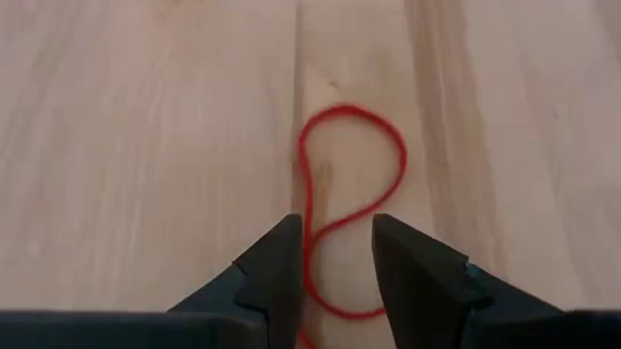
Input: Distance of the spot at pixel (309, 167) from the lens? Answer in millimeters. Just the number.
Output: 130
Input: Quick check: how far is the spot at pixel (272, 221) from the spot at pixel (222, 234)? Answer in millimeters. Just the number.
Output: 16
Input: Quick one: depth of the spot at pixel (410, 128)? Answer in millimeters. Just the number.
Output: 141
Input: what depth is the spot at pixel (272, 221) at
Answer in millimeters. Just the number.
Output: 121
